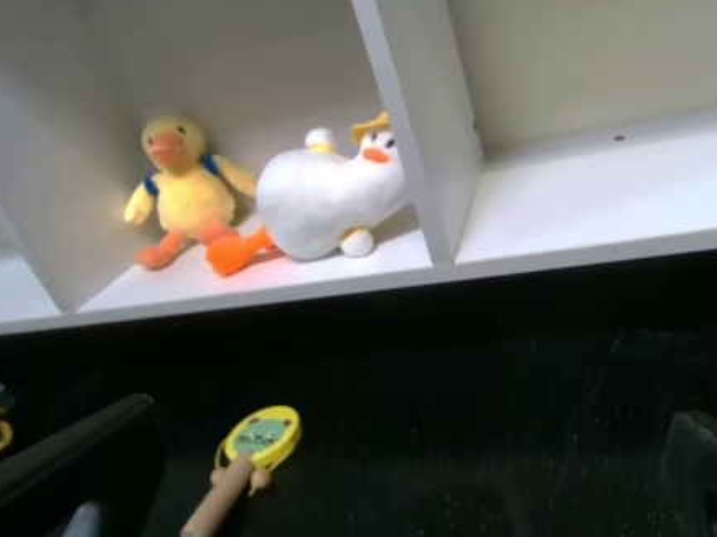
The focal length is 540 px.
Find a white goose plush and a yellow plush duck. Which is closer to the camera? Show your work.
White goose plush: pixel (327, 193), depth ≈ 35.1 cm
Yellow plush duck: pixel (190, 198), depth ≈ 46.0 cm
Depths: 35.1 < 46.0
Closer: white goose plush
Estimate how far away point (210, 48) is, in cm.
46.2
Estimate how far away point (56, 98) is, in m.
0.431
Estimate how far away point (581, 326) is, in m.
0.376
